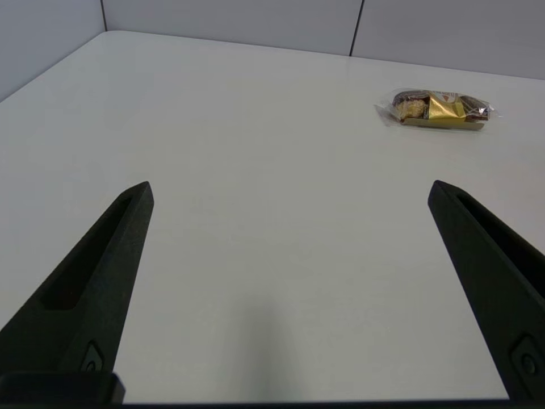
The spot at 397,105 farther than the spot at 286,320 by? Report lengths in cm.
20.5
